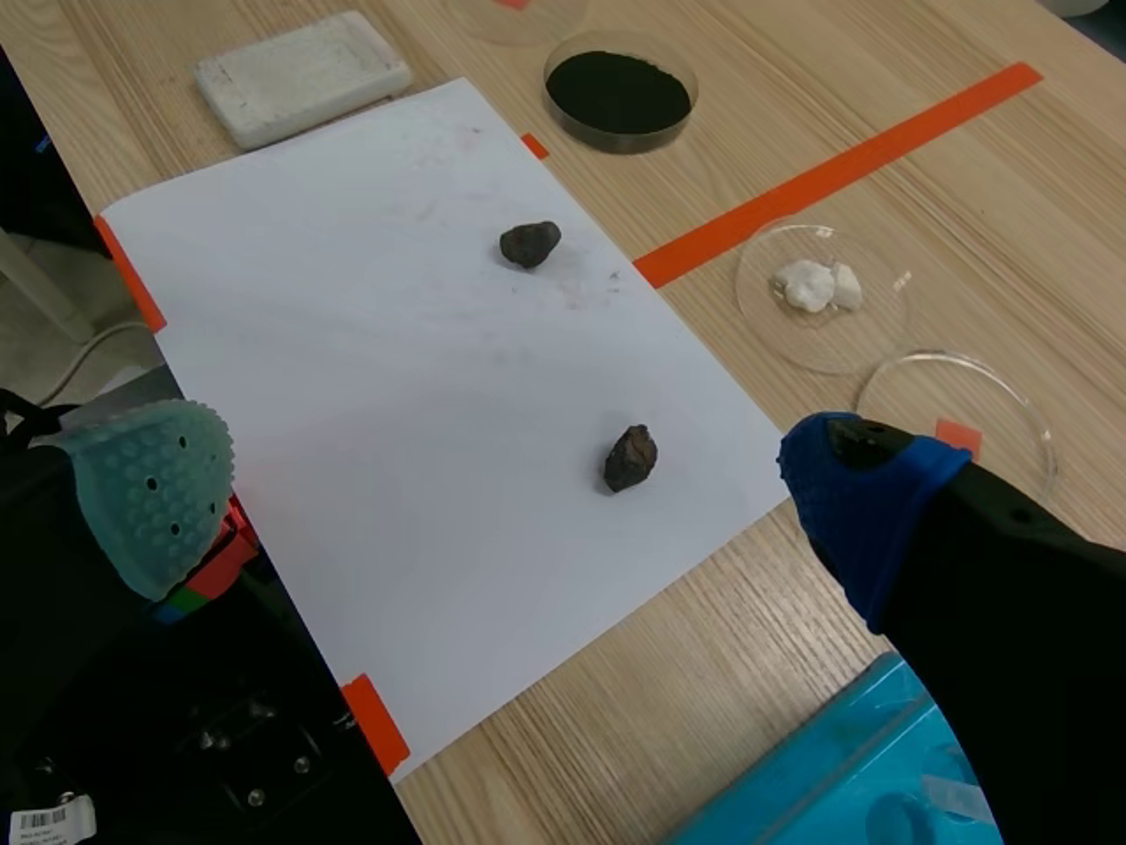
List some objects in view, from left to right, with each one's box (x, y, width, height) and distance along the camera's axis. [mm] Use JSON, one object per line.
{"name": "white paper sheet", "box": [104, 81, 681, 697], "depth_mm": 304}
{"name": "white rectangular block", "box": [194, 11, 218, 139], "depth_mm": 366}
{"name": "dark brown rock", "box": [500, 222, 61, 47], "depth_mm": 334}
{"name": "clear glass petri dish", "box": [544, 30, 154, 125], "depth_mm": 426}
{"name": "petri dish of black powder", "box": [545, 33, 152, 120], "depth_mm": 401}
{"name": "dark brown rock", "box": [603, 424, 55, 69], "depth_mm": 284}
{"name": "blue plastic container", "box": [669, 653, 332, 192], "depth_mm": 243}
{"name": "clear glass petri dish", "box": [735, 224, 176, 151], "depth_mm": 342}
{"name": "white chunk", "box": [772, 259, 62, 54], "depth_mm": 340}
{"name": "white chunk", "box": [832, 262, 30, 50], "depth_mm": 345}
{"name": "clear glass petri dish", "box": [855, 350, 204, 155], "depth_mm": 334}

